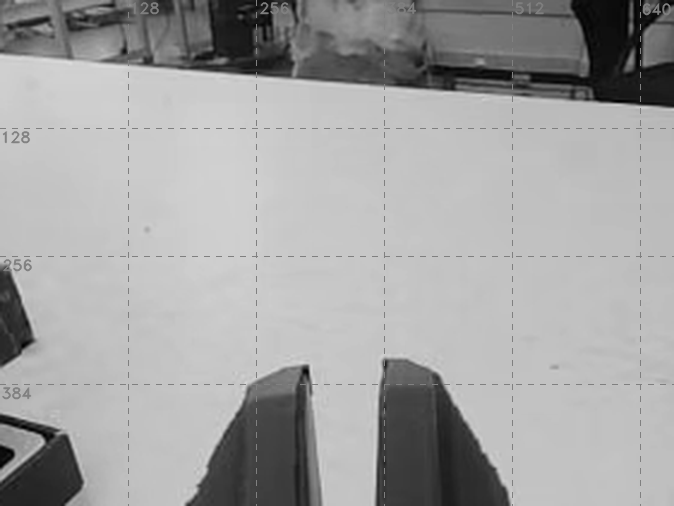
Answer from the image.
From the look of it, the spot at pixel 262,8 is 396 cm from the camera.
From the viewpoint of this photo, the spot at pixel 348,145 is 55 cm away.
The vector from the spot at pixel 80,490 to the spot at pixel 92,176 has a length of 32 cm.
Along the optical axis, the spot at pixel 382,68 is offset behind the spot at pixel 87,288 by 218 cm.
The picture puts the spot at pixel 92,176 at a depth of 50 cm.
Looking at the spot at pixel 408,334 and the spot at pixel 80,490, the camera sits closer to the spot at pixel 80,490.
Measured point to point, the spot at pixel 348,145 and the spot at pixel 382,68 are 203 cm apart.
